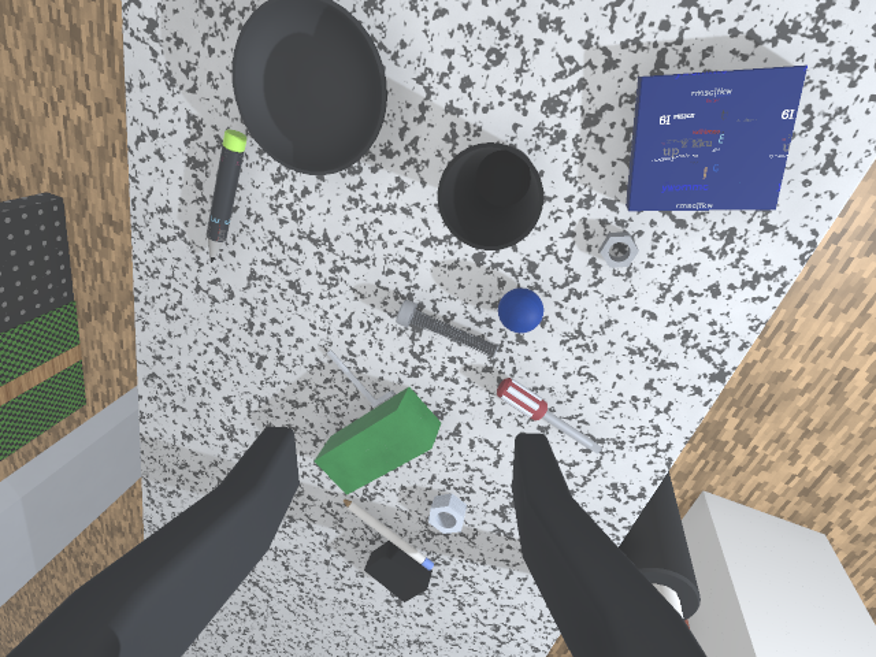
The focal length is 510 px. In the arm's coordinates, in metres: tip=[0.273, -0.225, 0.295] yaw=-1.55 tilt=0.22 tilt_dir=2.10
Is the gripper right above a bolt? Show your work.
Bolt: pixel (442, 329)
Going straight down, the gripper lands at: (500, 240)
Error right in the image ~ -0.055 m
Error up in the image ~ -0.105 m
Image right, in the arm's axes = (cos(yaw), sin(yaw)) = (cos(-1.55), sin(-1.55)) = (0.021, -1.000)
Image up, in the arm's axes = (-sin(yaw), cos(yaw)) = (1.000, 0.021)
Move = error right * image right + error up * image up = -0.055 * (0.021, -1.000) + (-0.105) * (1.000, 0.021) = (-0.106, 0.053) m
Goal = tip + move = (0.273, -0.225) + (-0.106, 0.053) = (0.167, -0.172) m
Distance to move = sqrt((-0.106)**2 + 0.053**2) = 0.119 m
Lined up (within 0.02 m)? 0.119 >= 0.02, so no
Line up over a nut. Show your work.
Nut: pixel (623, 259)
Going straight down, the gripper lands at: (500, 240)
Error right in the image ~ 0.094 m
Error up in the image ~ -0.028 m
Image right, in the arm's axes = (cos(yaw), sin(yaw)) = (cos(-1.55), sin(-1.55)) = (0.021, -1.000)
Image up, in the arm's axes = (-sin(yaw), cos(yaw)) = (1.000, 0.021)
Move = error right * image right + error up * image up = 0.094 * (0.021, -1.000) + (-0.028) * (1.000, 0.021) = (-0.026, -0.095) m
Goal = tip + move = (0.273, -0.225) + (-0.026, -0.095) = (0.247, -0.320) m
Distance to move = sqrt((-0.026)**2 + (-0.095)**2) = 0.098 m
Lined up already (within 0.02 m)? 0.098 >= 0.02, so no
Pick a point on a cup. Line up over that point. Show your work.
Cup: pixel (490, 196)
Going straight down, the gripper lands at: (500, 240)
Error right in the image ~ -0.018 m
Error up in the image ~ 0.016 m
Image right, in the arm's axes = (cos(yaw), sin(yaw)) = (cos(-1.55), sin(-1.55)) = (0.021, -1.000)
Image up, in the arm's axes = (-sin(yaw), cos(yaw)) = (1.000, 0.021)
Move = error right * image right + error up * image up = -0.018 * (0.021, -1.000) + 0.016 * (1.000, 0.021) = (0.016, 0.018) m
Goal = tip + move = (0.273, -0.225) + (0.016, 0.018) = (0.289, -0.207) m
Distance to move = sqrt(0.016**2 + 0.018**2) = 0.024 m
Lined up already (within 0.02 m)? 0.024 >= 0.02, so no
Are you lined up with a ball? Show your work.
Ball: pixel (520, 310)
Going straight down, the gripper lands at: (500, 240)
Error right in the image ~ 0.017 m
Error up in the image ~ -0.069 m
Image right, in the arm's axes = (cos(yaw), sin(yaw)) = (cos(-1.55), sin(-1.55)) = (0.021, -1.000)
Image up, in the arm's axes = (-sin(yaw), cos(yaw)) = (1.000, 0.021)
Move = error right * image right + error up * image up = 0.017 * (0.021, -1.000) + (-0.069) * (1.000, 0.021) = (-0.069, -0.018) m
Goal = tip + move = (0.273, -0.225) + (-0.069, -0.018) = (0.204, -0.243) m
Distance to move = sqrt((-0.069)**2 + (-0.018)**2) = 0.071 m
Lined up (within 0.02 m)? 0.071 >= 0.02, so no
